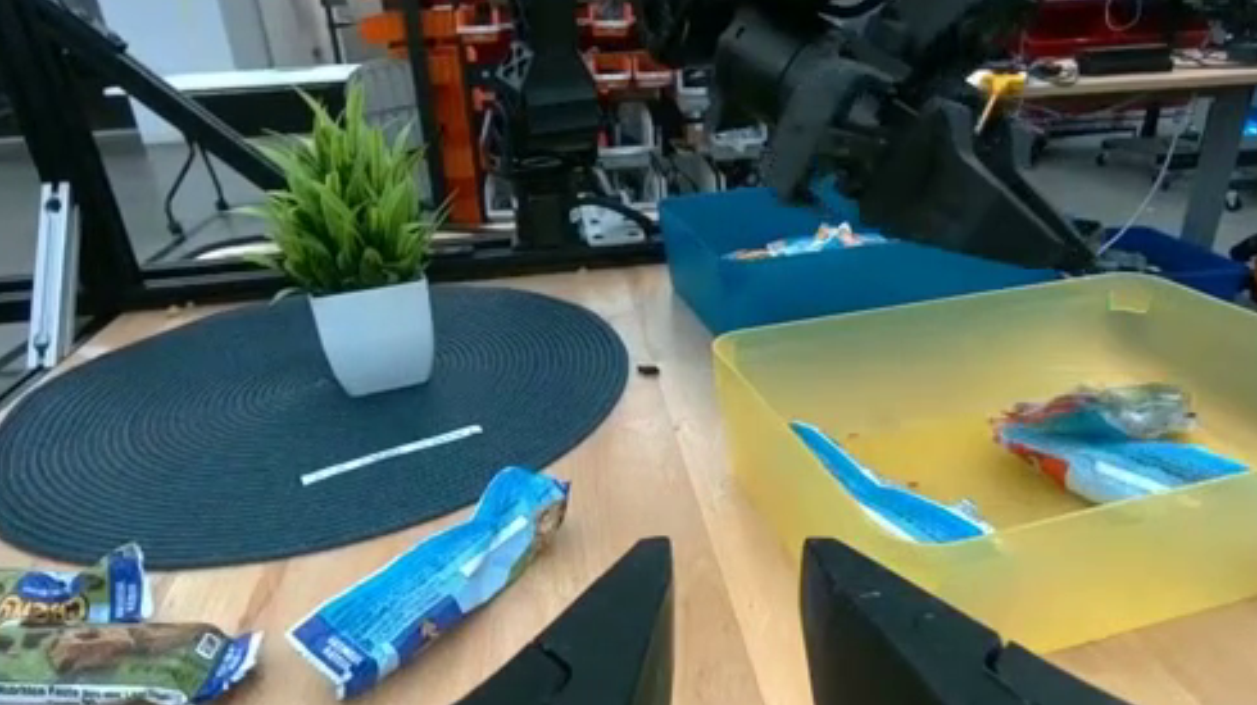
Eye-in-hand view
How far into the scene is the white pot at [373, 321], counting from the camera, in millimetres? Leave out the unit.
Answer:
475
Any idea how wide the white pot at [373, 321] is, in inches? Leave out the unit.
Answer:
2.4
